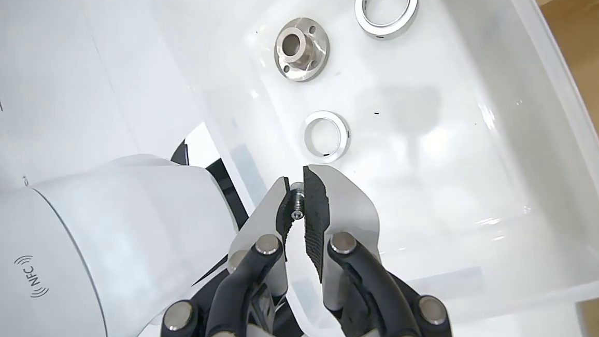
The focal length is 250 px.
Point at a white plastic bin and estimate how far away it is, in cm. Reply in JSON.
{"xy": [475, 153], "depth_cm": 19.8}
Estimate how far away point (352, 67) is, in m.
0.225
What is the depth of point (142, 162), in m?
0.343
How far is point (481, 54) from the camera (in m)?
0.177
